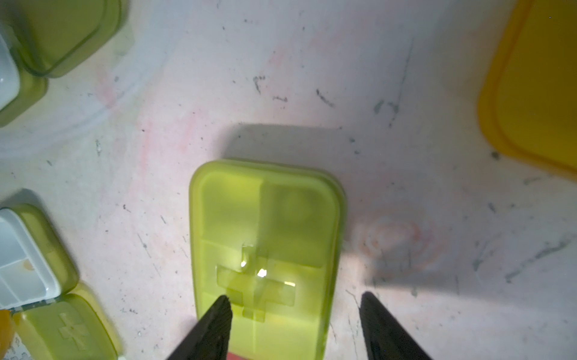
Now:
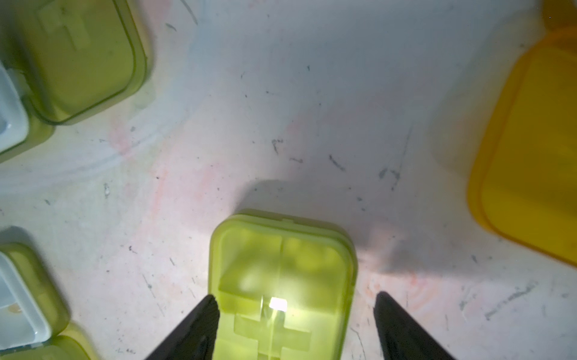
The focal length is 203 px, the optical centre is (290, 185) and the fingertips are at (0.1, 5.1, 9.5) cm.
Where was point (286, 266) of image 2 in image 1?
[267, 213]
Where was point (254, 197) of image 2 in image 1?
[238, 145]
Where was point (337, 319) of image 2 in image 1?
[325, 271]
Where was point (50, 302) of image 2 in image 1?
[59, 261]
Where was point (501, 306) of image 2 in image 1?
[526, 265]
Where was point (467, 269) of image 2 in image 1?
[482, 221]
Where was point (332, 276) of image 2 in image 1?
[318, 224]
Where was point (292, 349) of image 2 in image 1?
[277, 303]
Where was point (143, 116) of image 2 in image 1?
[125, 64]
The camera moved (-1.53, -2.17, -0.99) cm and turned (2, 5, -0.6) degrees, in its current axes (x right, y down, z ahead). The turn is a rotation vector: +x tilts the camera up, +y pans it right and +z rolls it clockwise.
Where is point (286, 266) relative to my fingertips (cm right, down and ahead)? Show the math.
Match in image 1: (267, 213)
Lens distortion: small, but non-square pixels can throw off triangulation
Depth by eye ≈ 9.6 cm
Right of the camera ≈ -0.2 cm
Down from the camera ≈ 3.5 cm
Offset = (right, down, depth) - fingertips = (-0.2, 3.5, 9.6) - (0.1, 5.1, 9.5) = (-0.3, -1.6, 0.1) cm
Is that point where the fingertips would close? maybe
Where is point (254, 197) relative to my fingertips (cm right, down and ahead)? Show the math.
Match in image 1: (238, 145)
Lens distortion: small
With the camera's turn undone = (238, 145) rotated by (-2, -5, 0.6) degrees = (219, 151)
Shift in y = 151 - 197 = -46 px
Pixels from centre = 151 - 185 = -34 px
Depth = (focal length * move down - pixels from centre * move ahead) / shift = (203 * (-2.17) - (-34) * (-0.99)) / (-46) = (-440.51 - 33.66) / (-46) = -474.17 / (-46) = 10.3 cm
Right of the camera = (x - centre x) * depth / focal length = (254 - 290) * 10.3 / 203 = -1.8 cm
Down from the camera = (y - centre y) * depth / focal length = (197 - 185) * 10.3 / 203 = 0.6 cm
Offset = (right, down, depth) - fingertips = (-1.8, 0.6, 10.3) - (0.1, 5.1, 9.5) = (-1.9, -4.5, 0.8) cm
Is that point where the fingertips would close? no
